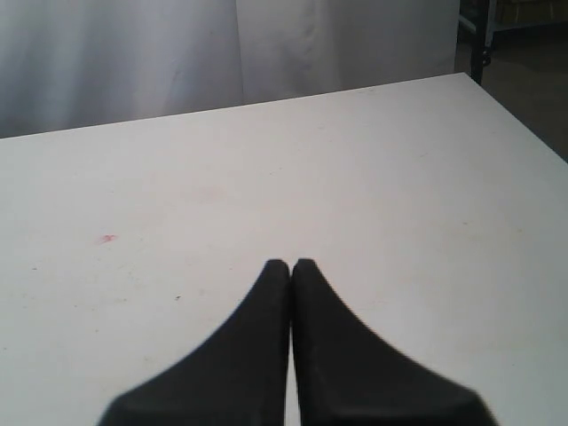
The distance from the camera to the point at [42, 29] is 0.760 m.
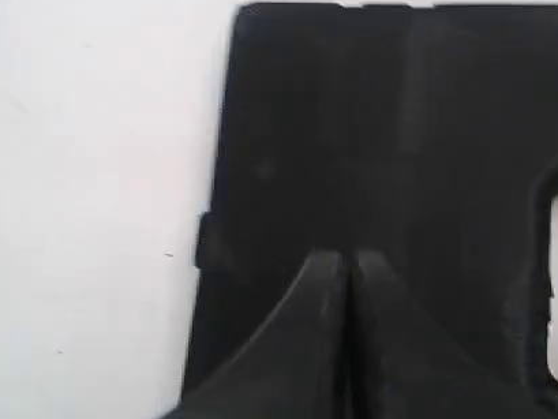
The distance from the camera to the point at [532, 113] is 0.315 m.
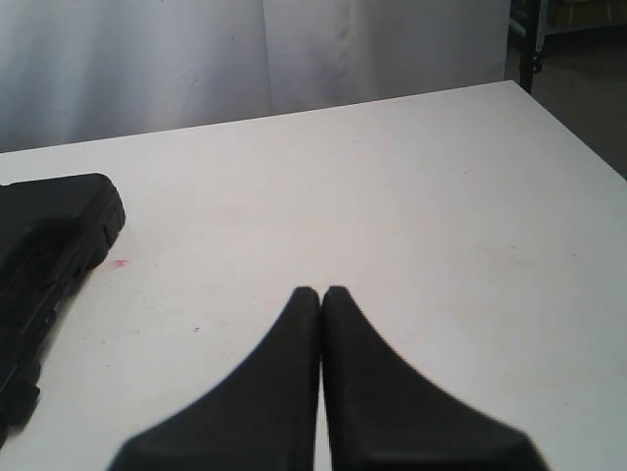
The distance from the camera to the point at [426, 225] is 0.436 m.
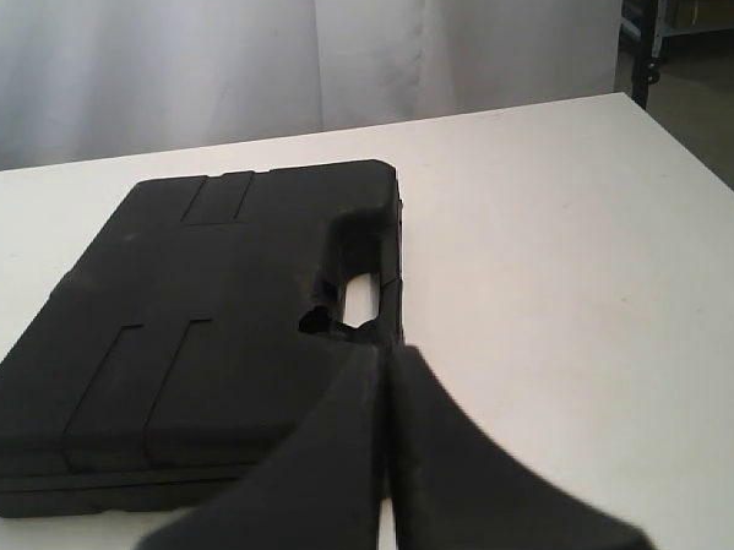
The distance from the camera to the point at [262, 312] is 0.335 m.
